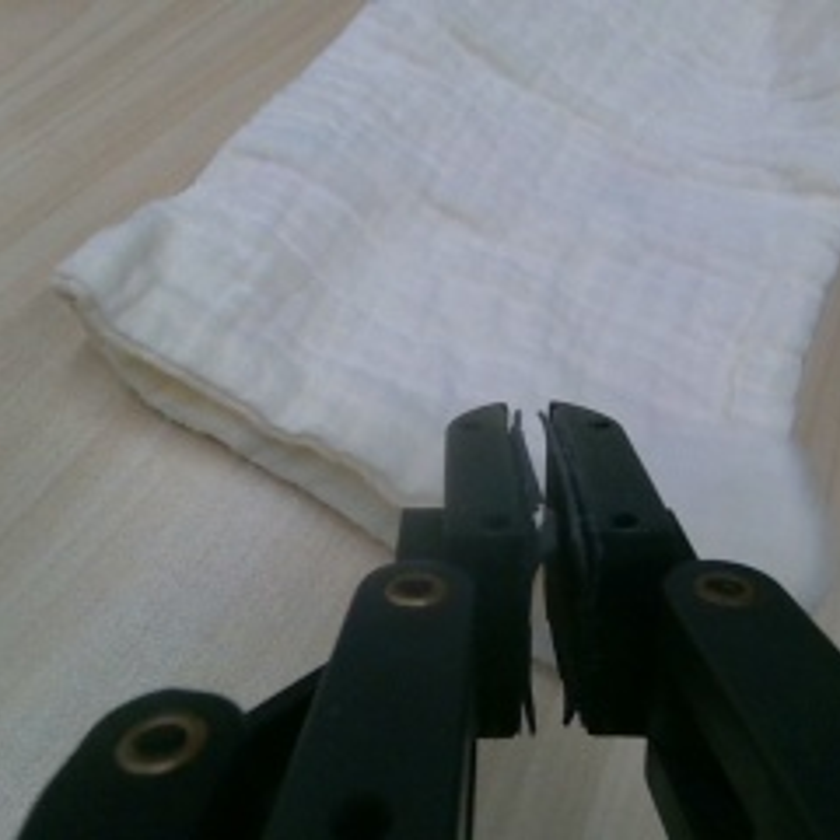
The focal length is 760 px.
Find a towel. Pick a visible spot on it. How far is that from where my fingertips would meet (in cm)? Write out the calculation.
Where the fingertips would meet: pixel (520, 470), depth ~ 11.4 cm
Towel: pixel (523, 215), depth ~ 19.3 cm
Forward = object depth - fingertip depth = 19.3 - 11.4 = 7.9 cm
Right of the fingertips ~ 0.8 cm
Down from the fingertips ~ -6.0 cm
Total distance = sqrt(forward**2 + right**2 + down**2) = sqrt(7.9**2 + 0.8**2 + (-6.0)**2) = 10.0 cm
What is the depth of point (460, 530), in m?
0.079
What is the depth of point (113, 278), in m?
0.155
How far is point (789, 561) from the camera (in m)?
0.149
